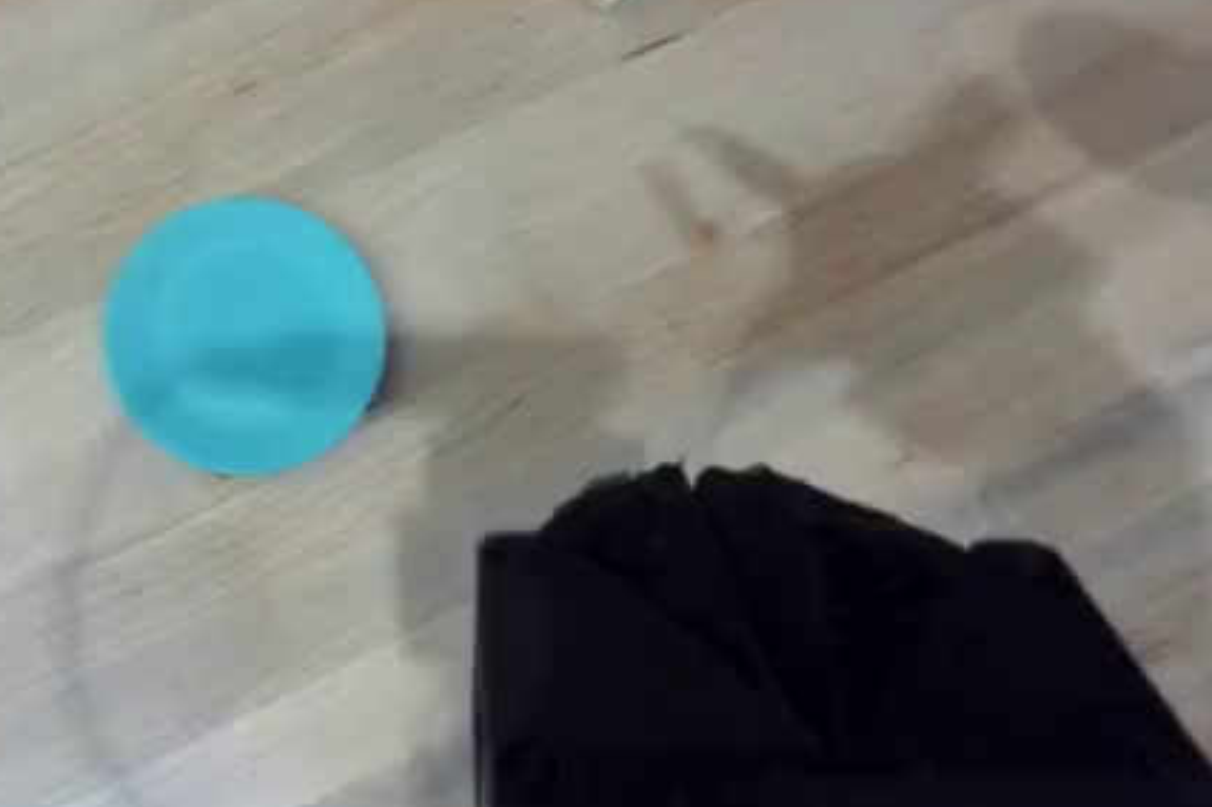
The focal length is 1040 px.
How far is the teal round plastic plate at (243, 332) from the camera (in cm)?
42.5
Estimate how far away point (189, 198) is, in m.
0.435
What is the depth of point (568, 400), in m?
0.443
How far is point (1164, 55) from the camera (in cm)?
47.0
